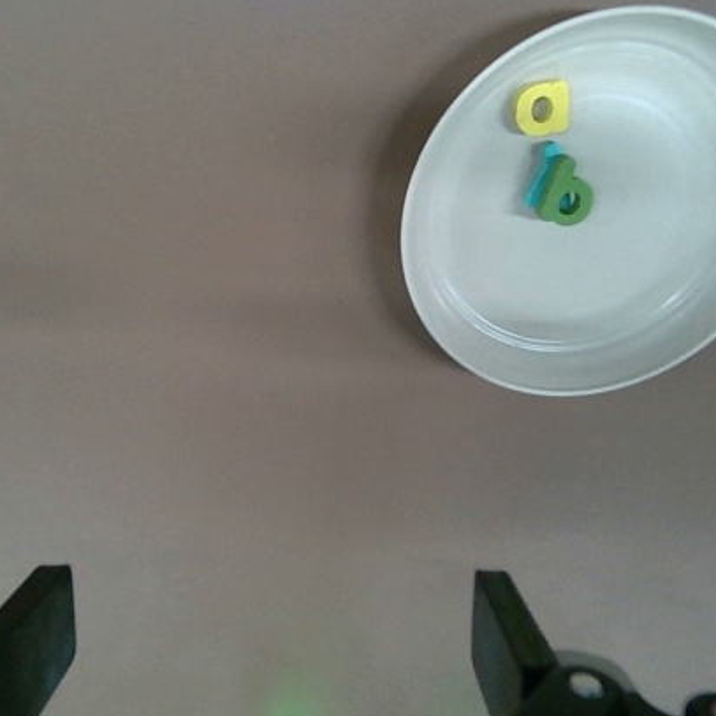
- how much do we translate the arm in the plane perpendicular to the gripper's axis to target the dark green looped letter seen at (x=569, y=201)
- Slide 13.7 cm to the right and 10.7 cm up.
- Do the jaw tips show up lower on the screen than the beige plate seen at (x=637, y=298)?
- Yes.
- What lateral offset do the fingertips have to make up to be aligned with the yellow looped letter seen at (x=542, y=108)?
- 11.7 cm to the right to line up with the yellow looped letter seen at (x=542, y=108).
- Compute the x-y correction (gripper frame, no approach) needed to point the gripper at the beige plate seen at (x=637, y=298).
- Go 18.7 cm to the right and 5.6 cm up.
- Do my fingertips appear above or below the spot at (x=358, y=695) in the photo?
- In the photo, the fingertips are above the spot at (x=358, y=695).
